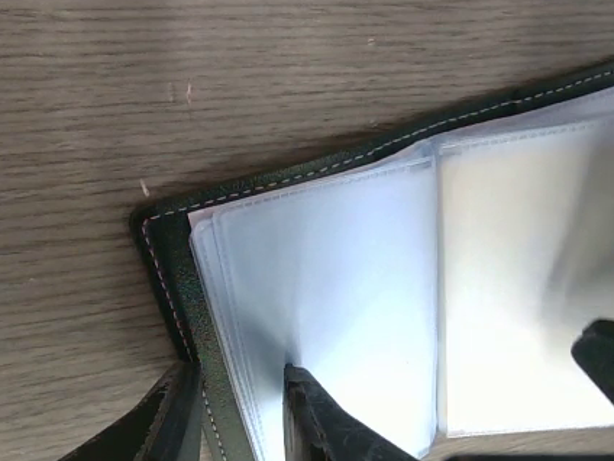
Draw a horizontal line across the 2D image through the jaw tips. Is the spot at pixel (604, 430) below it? yes
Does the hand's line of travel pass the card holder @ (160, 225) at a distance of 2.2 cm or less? no
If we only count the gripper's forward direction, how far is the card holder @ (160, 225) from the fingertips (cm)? 1.6
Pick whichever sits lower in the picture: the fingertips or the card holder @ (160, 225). the fingertips
